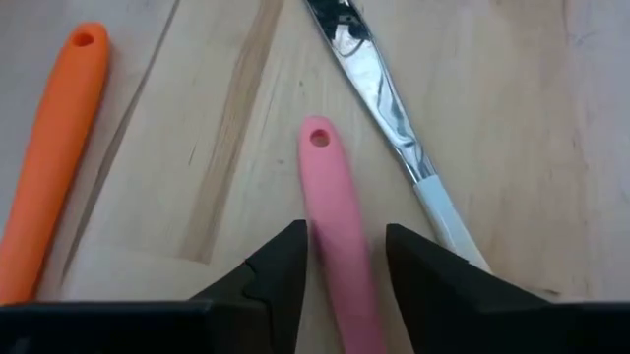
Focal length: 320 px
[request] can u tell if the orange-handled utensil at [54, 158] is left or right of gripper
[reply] Going by the photo, left.
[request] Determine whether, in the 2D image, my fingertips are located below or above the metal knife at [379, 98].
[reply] In the 2D image, the fingertips are below the metal knife at [379, 98].
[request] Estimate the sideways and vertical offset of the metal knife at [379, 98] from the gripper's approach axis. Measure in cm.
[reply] The gripper should go 1.3 cm right and 4.3 cm up.
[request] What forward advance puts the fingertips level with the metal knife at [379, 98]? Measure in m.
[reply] About 0.026 m.
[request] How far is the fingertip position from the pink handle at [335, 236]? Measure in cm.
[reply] I'd put it at 1.0 cm.
